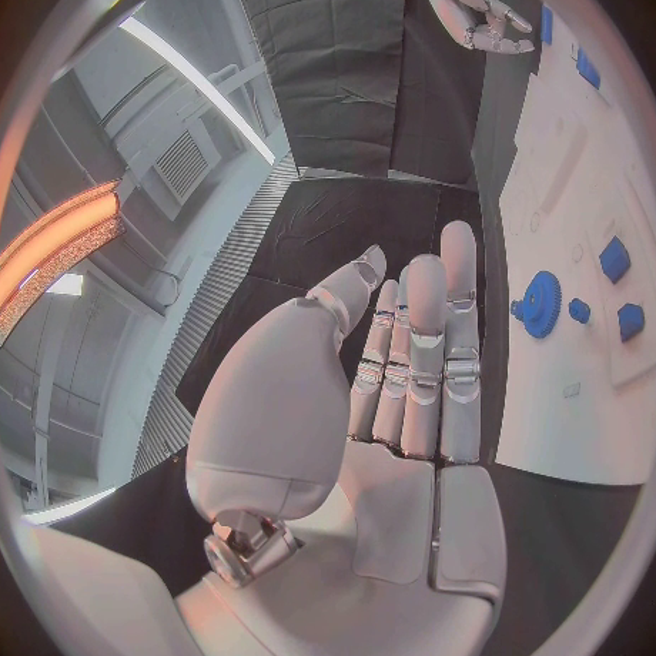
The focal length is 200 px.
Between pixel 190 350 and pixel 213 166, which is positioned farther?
pixel 213 166

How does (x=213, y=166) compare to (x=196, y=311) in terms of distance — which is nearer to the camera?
(x=196, y=311)

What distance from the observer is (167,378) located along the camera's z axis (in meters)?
1.13

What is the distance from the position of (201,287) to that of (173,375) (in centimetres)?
56.7

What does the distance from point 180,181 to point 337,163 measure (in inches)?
64.18

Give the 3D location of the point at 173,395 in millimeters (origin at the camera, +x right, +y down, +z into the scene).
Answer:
(-1075, 375, 1064)

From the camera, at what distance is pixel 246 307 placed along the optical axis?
3.368 ft

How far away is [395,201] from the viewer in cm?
97.9

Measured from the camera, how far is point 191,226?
1.60 m

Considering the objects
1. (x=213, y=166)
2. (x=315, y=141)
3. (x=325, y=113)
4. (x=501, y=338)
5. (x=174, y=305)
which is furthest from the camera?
(x=213, y=166)

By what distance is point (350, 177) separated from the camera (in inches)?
45.32

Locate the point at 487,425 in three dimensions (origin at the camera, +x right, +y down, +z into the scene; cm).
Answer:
(24.1, 12.0, 22.0)

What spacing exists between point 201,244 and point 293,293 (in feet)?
3.82

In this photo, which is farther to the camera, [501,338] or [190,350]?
[190,350]

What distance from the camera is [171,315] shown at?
1.30 metres

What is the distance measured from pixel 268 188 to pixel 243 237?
43.8 centimetres

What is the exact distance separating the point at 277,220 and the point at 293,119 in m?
0.56

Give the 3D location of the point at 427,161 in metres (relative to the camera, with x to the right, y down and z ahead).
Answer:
(0.555, -0.753, 0.854)

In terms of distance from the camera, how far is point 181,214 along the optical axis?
1.68 meters

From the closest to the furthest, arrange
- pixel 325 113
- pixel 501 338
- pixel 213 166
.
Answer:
pixel 501 338 < pixel 325 113 < pixel 213 166

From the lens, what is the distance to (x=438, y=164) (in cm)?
83.1

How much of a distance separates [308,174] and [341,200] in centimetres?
44.0

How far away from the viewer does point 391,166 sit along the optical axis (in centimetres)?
98.7
